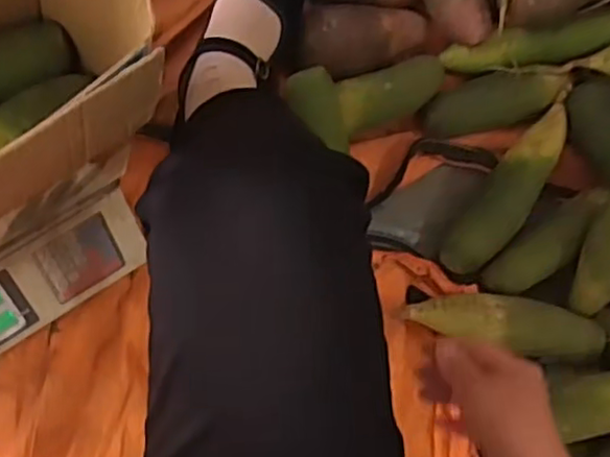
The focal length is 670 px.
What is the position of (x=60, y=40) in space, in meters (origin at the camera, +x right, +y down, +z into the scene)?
(-0.191, -0.146, 0.509)

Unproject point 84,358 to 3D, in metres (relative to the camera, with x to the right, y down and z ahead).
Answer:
(-0.227, 0.133, 0.648)

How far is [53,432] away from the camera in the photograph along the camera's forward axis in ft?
2.044

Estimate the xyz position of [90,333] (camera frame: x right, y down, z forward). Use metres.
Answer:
(-0.221, 0.108, 0.654)

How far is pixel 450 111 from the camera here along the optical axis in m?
0.794

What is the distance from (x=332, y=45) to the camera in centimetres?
73.5

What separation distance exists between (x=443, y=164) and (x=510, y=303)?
178 mm

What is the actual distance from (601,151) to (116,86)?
67.6 cm

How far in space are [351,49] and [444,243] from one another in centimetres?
23.5

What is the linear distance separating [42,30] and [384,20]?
15.36 inches

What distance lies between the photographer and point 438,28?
0.817 m

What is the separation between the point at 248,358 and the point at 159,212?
89 mm

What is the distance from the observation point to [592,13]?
81.8 centimetres

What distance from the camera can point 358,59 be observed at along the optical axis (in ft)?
2.478

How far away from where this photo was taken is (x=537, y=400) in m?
0.469

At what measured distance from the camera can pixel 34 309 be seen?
62.1cm

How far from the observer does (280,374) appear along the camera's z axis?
1.156 ft
